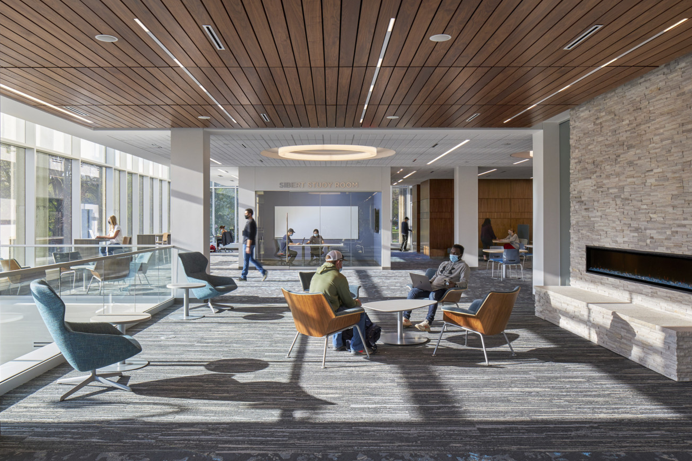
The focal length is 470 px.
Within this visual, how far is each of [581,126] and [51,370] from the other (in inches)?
323

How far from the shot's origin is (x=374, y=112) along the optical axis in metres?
8.30

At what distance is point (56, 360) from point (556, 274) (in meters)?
8.66

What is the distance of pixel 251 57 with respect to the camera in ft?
18.0

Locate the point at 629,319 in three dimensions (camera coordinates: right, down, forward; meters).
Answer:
(3.33, 1.05, 5.41)

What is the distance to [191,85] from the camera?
6694 mm

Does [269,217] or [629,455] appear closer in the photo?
[629,455]

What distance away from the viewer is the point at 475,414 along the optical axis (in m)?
4.00

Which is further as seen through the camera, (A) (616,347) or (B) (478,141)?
(B) (478,141)

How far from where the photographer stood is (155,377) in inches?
203

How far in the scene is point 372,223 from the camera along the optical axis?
16.6 m

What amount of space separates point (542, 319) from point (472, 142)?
528 centimetres

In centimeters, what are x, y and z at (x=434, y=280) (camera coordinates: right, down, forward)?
(136, 77, 723)

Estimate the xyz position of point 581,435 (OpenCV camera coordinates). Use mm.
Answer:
(1810, 1573, 3580)

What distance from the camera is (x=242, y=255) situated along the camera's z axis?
1634 centimetres

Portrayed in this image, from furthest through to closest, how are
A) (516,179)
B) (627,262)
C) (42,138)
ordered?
(516,179), (42,138), (627,262)

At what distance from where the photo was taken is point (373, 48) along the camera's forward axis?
16.8 ft

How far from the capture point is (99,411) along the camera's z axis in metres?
4.26

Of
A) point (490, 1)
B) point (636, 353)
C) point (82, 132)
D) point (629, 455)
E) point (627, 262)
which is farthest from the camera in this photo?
point (82, 132)

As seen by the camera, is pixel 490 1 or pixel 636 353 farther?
pixel 636 353

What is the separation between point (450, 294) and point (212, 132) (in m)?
6.29

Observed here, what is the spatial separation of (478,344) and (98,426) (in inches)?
175

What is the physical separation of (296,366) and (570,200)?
5567mm
